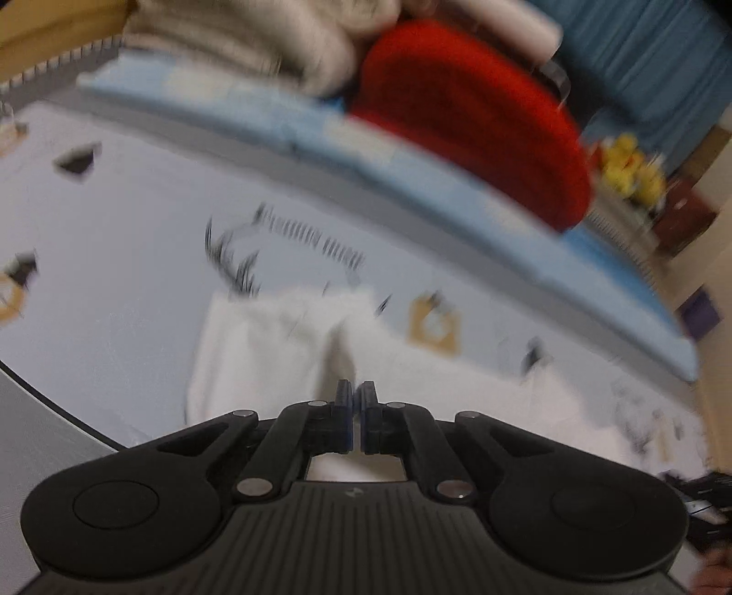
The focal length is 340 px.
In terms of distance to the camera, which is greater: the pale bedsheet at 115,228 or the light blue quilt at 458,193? the light blue quilt
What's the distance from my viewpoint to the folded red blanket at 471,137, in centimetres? ~55.5cm
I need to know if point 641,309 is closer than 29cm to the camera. no
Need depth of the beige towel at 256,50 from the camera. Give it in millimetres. ~467mm
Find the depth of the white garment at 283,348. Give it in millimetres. ~260mm
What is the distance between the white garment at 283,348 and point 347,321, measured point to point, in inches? ~2.6in
